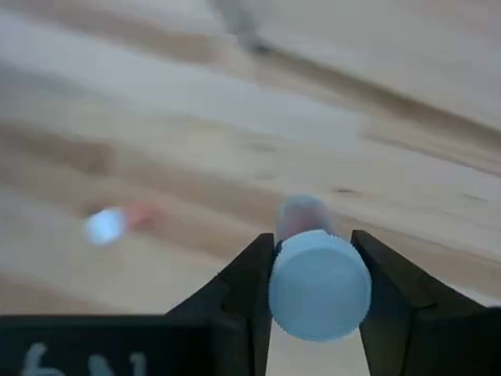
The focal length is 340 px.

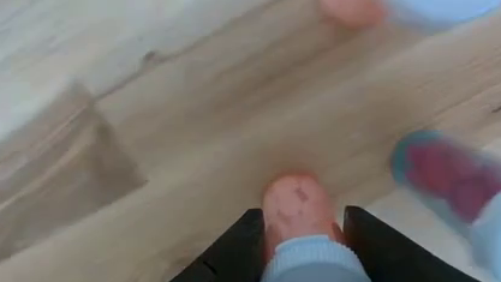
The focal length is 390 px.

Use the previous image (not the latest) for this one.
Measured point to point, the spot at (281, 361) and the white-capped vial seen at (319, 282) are twelve inches apart.
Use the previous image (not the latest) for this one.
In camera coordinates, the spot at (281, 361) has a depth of fourteen inches.
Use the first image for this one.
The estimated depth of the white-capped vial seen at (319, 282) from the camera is three inches.
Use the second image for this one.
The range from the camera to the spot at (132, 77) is five inches.
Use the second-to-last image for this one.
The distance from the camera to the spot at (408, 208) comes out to twelve inches.
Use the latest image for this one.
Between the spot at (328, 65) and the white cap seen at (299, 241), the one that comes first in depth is the white cap seen at (299, 241).
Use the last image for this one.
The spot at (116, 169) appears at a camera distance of five inches.
